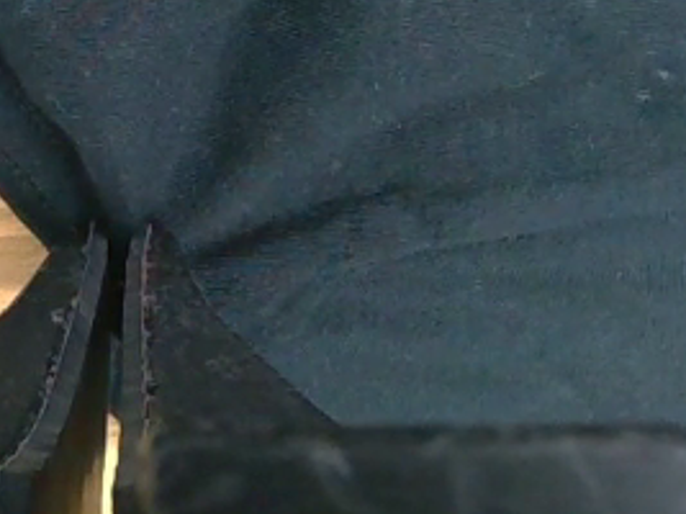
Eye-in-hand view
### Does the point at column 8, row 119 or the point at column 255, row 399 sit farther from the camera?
the point at column 8, row 119

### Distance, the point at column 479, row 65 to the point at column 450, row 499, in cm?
approximately 11.7 centimeters

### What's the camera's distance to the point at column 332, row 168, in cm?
approximately 14.7 centimeters

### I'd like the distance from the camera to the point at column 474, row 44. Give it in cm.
approximately 14.2 centimeters

